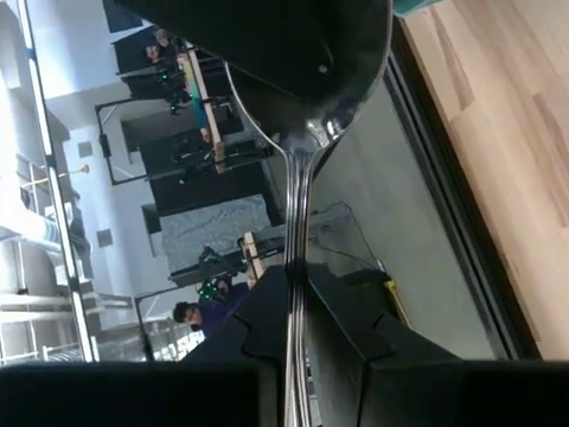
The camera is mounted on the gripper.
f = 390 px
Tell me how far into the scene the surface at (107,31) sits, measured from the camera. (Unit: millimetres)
It's 3970 mm away.

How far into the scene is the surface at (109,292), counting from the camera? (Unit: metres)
3.643 m, roughly.

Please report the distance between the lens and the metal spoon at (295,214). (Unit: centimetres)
It's 9.7 cm away.

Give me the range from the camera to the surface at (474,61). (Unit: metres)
Looks like 0.312 m.

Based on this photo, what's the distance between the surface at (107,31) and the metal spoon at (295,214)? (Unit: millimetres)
I'd say 4725 mm.

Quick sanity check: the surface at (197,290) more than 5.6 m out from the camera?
No.

